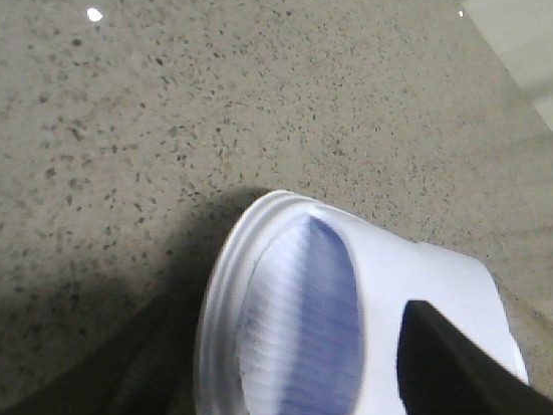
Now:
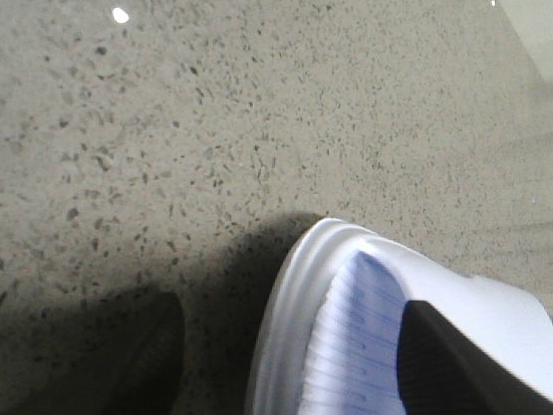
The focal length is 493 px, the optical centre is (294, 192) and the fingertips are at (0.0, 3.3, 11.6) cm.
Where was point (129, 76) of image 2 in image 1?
[101, 64]
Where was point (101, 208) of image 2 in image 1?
[75, 170]
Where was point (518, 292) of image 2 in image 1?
[463, 257]
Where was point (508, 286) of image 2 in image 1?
[453, 252]
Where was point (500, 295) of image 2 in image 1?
[444, 258]
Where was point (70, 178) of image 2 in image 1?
[48, 144]
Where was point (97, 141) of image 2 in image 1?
[72, 115]
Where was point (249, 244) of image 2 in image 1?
[211, 212]
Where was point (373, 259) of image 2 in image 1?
[318, 218]
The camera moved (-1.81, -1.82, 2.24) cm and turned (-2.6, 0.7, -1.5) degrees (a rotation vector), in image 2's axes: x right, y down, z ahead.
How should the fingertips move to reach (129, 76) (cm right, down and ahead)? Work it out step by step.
Match in image 1: (101, 64)
Lens distortion: small
Without the rotation = (101, 64) rotated by (2.6, -0.7, 1.5) degrees = (95, 34)
Disparity in y = 34 - 76 = -42 px
Pixels from centre = 34 - 192 = -158 px
Depth = (focal length * move down - pixels from centre * move ahead) / disparity = (493 * (-1.82) - (-158) * 2.24) / (-42) = (-897.26 - (-353.92)) / (-42) = -543.34 / (-42) = 12.9 cm
Right of the camera = (x - centre x) * depth / focal length = (129 - 294) * 12.9 / 493 = -4.3 cm
Down from the camera = (y - centre y) * depth / focal length = (76 - 192) * 12.9 / 493 = -3.0 cm
Offset = (right, down, depth) - fingertips = (-4.3, -3.0, 12.9) - (0.0, 3.3, 11.6) = (-4.3, -6.3, 1.3) cm
Between the fingers? no
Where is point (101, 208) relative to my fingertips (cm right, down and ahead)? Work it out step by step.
Match in image 1: (75, 170)
Lens distortion: small
Without the rotation = (75, 170) rotated by (2.6, -0.7, 1.5) degrees = (68, 141)
Disparity in y = 141 - 208 = -67 px
Pixels from centre = 141 - 192 = -51 px
Depth = (focal length * move down - pixels from centre * move ahead) / disparity = (493 * (-1.82) - (-51) * 2.24) / (-67) = (-897.26 - (-114.24)) / (-67) = -783.02 / (-67) = 11.7 cm
Right of the camera = (x - centre x) * depth / focal length = (101 - 294) * 11.7 / 493 = -4.6 cm
Down from the camera = (y - centre y) * depth / focal length = (208 - 192) * 11.7 / 493 = 0.4 cm
Offset = (right, down, depth) - fingertips = (-4.6, 0.4, 11.7) - (0.0, 3.3, 11.6) = (-4.6, -2.9, 0.1) cm
Between the fingers? no
